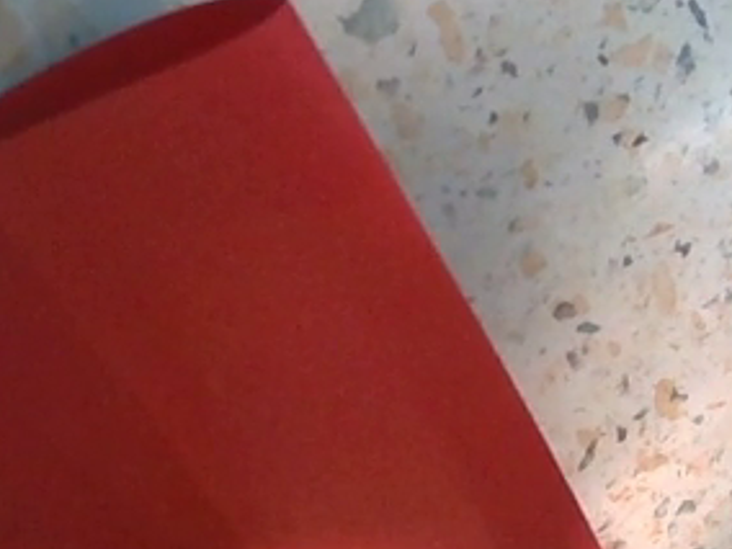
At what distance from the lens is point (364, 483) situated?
83mm

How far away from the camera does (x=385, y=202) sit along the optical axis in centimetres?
7.5

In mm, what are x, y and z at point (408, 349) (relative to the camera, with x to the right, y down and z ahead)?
(4, 6, 81)

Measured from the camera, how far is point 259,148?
69 mm

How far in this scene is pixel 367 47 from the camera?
0.075 meters

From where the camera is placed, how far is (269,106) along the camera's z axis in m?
0.069

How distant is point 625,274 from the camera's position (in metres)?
0.094

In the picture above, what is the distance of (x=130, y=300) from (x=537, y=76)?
3.7 cm

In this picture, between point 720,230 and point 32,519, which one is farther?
point 720,230

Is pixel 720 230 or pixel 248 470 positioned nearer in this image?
pixel 248 470

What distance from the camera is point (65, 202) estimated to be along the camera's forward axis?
0.065m

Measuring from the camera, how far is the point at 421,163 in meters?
0.080

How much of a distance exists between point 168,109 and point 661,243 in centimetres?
5.0

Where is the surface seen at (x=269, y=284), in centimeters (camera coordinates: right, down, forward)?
(-0.7, 0.1, 7.3)

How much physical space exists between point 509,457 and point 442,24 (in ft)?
0.126

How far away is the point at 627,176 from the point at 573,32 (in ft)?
0.049

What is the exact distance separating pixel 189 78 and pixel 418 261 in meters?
0.023

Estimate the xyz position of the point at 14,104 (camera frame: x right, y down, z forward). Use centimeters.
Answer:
(-2.1, -1.0, 6.4)

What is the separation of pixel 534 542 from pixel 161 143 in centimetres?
5.4

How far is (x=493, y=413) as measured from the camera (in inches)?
3.42
